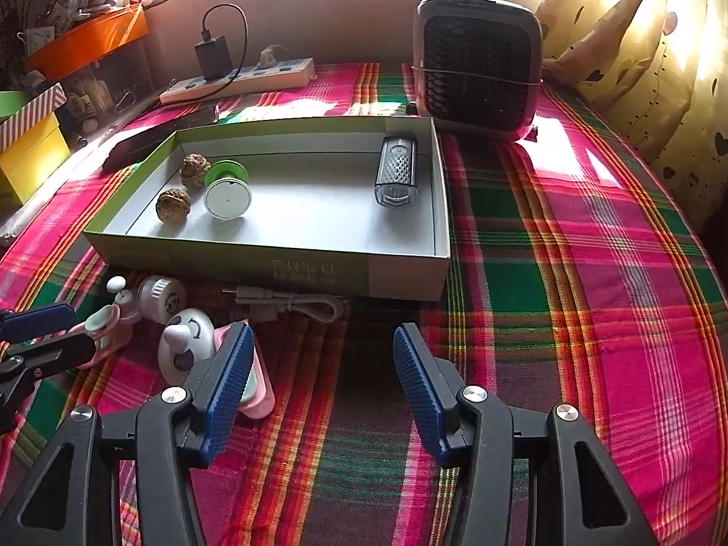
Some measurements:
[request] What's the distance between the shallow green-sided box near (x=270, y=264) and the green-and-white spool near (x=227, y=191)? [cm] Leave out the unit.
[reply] 7.7
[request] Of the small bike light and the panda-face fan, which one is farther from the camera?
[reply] small bike light
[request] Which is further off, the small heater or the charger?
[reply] charger
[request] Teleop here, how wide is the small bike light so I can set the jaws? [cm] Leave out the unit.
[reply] 2.5
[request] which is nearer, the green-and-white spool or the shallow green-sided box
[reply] shallow green-sided box
